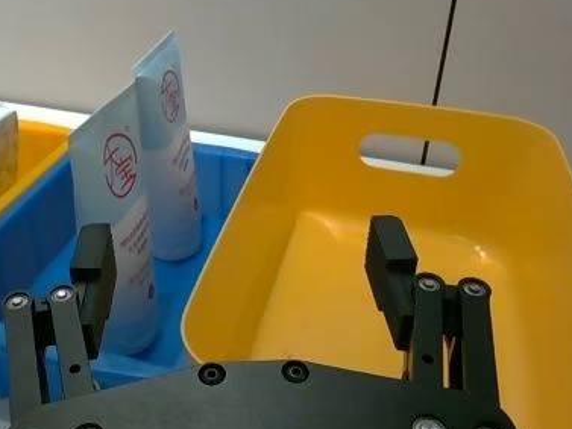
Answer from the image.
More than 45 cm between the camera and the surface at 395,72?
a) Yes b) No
a) Yes
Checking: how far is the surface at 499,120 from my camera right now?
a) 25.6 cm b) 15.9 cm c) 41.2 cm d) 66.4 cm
c) 41.2 cm
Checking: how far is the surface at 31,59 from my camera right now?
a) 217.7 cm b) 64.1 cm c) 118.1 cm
b) 64.1 cm
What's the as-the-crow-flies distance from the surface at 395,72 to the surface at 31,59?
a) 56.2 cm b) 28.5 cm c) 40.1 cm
c) 40.1 cm
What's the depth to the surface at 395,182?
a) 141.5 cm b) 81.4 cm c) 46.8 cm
c) 46.8 cm
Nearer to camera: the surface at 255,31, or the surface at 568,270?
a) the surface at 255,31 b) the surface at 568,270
b) the surface at 568,270
